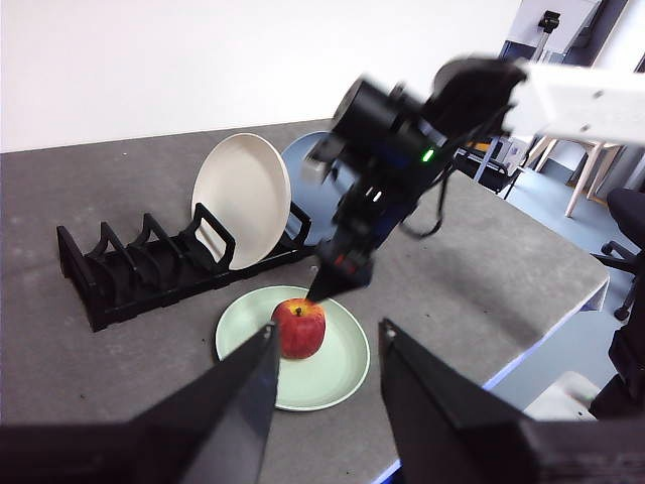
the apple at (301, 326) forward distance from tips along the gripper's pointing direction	15.1 in
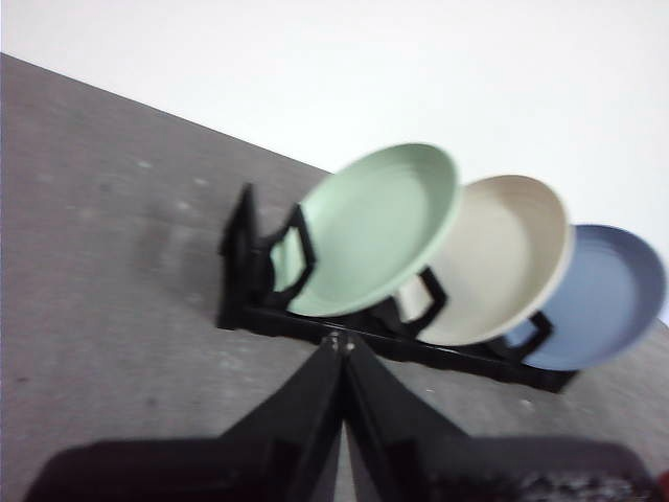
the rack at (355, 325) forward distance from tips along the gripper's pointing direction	11.1 in
